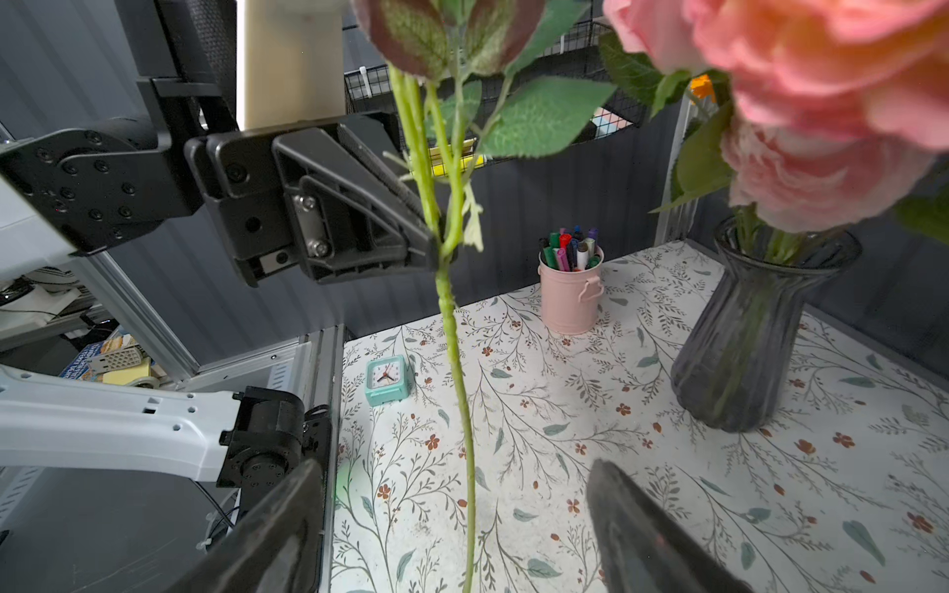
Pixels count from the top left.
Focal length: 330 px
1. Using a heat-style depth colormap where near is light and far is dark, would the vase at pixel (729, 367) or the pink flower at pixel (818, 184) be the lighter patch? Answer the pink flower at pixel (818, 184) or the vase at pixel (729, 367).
The pink flower
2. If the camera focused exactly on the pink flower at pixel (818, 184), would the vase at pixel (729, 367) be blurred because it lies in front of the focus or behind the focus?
Behind the focus
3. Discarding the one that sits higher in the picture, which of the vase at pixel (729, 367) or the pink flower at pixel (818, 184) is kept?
The vase
